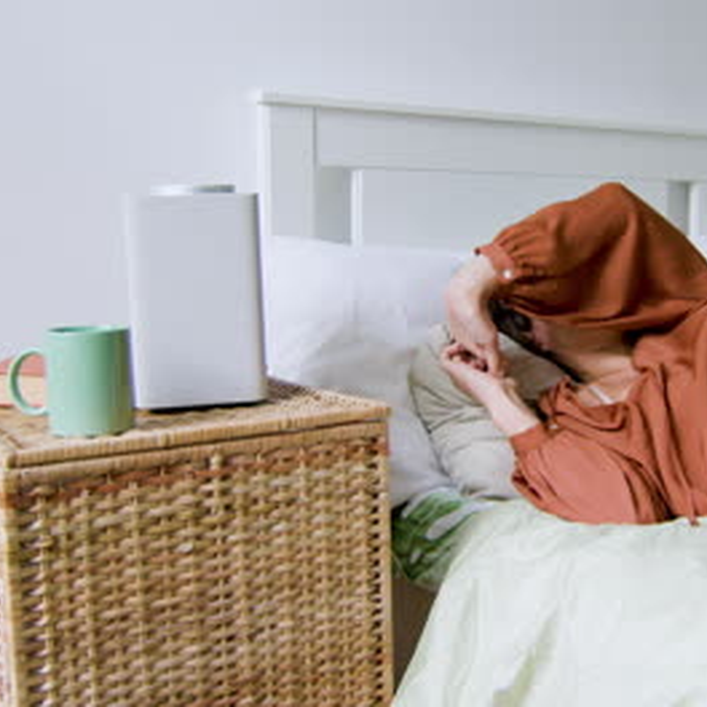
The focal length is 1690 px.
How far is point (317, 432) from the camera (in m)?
2.04
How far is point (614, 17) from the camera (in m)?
3.25
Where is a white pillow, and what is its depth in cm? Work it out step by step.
Position in the image: (357, 333)
Edge pixels: (309, 239), (437, 486)
Apparent span = sqrt((437 - 309)^2 + (486 - 239)^2) = 278 px
True span ≈ 40.3 cm
Distance = focal length * true span / apparent span = 1690 * 40.3 / 278 = 245.0 cm
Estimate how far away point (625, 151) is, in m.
3.20
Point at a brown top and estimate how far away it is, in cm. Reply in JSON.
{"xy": [684, 362], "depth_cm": 246.2}
